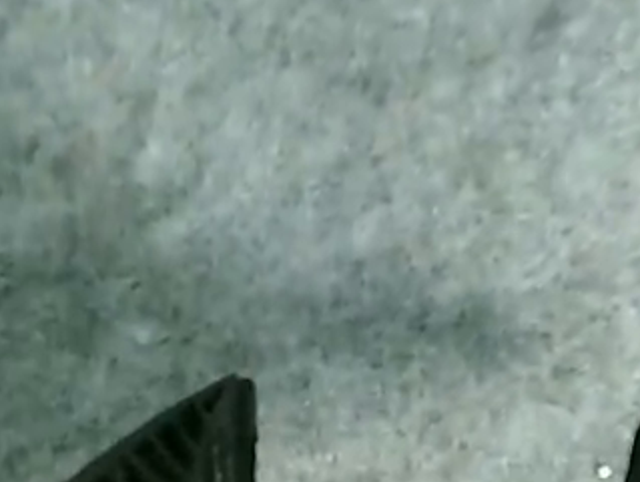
distance camera to pixel 243,169 (cm) ... 14.1
pixel 638,244 depth (cm) ... 14.2
pixel 368,350 z-depth (cm) ... 14.5
pixel 468,272 depth value (cm) ... 14.3
distance from camera to pixel 412,35 (cm) ... 13.9
